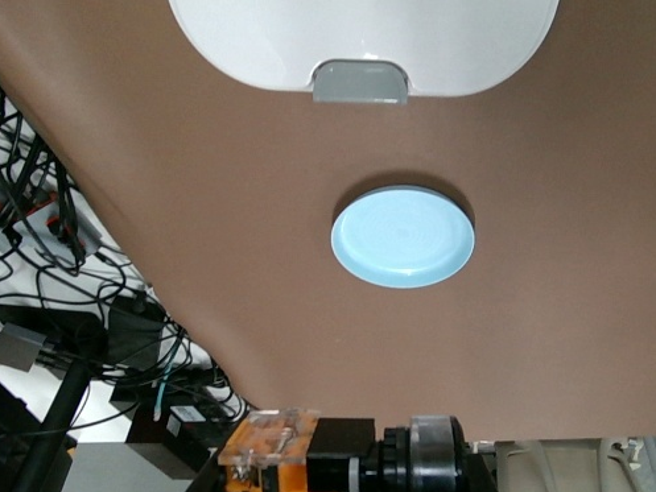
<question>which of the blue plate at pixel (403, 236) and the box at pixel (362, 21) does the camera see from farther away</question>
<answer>the blue plate</answer>
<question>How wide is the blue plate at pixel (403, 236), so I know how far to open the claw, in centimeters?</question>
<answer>18.6 centimeters</answer>
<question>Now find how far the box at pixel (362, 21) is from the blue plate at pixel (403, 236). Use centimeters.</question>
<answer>38.0 centimeters</answer>
